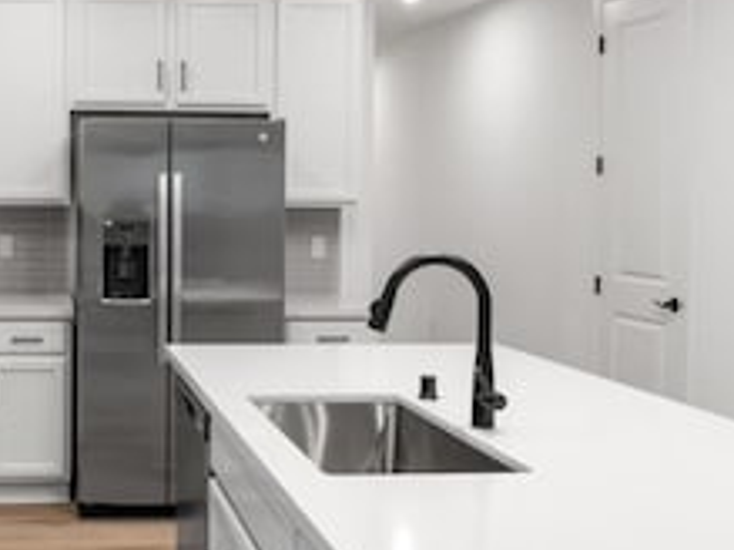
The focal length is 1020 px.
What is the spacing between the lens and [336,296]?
5355 mm

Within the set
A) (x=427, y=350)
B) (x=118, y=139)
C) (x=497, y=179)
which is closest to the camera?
(x=427, y=350)

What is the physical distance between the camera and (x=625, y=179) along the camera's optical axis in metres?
5.55

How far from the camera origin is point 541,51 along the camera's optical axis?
21.0ft

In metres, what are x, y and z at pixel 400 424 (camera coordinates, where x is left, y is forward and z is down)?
(-0.06, 2.51, 0.35)

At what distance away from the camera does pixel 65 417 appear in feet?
14.3

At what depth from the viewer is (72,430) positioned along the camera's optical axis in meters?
4.36

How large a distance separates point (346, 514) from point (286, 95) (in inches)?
139

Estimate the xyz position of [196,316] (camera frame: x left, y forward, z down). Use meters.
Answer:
(0.74, 4.37, 0.18)

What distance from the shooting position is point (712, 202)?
4.91 meters

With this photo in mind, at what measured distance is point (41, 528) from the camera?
410 cm

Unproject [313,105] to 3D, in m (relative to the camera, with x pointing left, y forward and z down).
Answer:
(0.27, 4.90, -0.80)

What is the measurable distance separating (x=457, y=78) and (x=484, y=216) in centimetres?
111

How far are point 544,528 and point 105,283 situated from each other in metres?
3.02

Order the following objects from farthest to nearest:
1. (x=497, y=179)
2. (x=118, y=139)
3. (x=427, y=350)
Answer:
1. (x=497, y=179)
2. (x=118, y=139)
3. (x=427, y=350)

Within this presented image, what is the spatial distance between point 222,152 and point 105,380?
1.11 m

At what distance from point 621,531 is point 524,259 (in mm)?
5127

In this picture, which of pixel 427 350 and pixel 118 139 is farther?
pixel 118 139

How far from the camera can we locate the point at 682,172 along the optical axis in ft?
16.7

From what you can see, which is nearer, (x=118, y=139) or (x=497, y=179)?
(x=118, y=139)

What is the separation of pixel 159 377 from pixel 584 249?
2609 millimetres

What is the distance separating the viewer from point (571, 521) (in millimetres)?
1612
